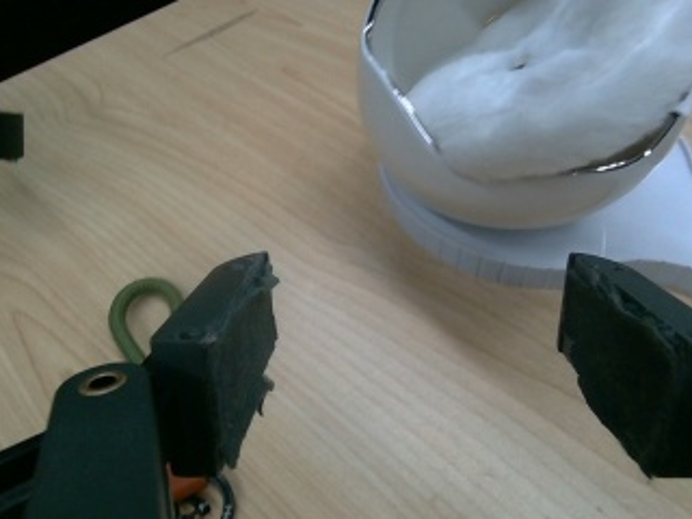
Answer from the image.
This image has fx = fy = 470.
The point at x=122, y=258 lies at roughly 9.8 in from the camera.
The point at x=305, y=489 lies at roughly 6.8 in from the camera.
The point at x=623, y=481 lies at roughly 6.3 in from the camera.
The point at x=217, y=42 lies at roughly 14.9 in from the camera.
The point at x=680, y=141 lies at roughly 9.6 in from the camera.
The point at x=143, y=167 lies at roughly 11.5 in from the camera.
